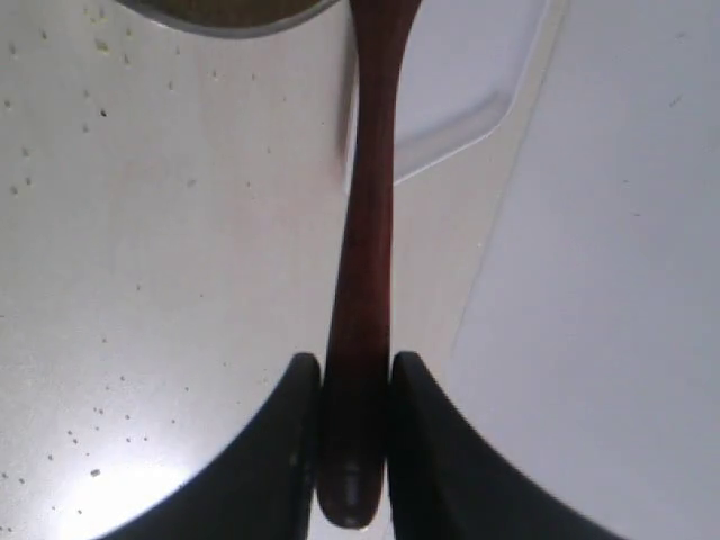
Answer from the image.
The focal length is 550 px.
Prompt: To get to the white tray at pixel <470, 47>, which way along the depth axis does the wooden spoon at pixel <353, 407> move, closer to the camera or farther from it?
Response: Farther.

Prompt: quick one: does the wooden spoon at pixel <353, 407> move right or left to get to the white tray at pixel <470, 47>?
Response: Right.

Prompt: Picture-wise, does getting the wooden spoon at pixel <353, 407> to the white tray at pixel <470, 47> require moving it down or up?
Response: Up.

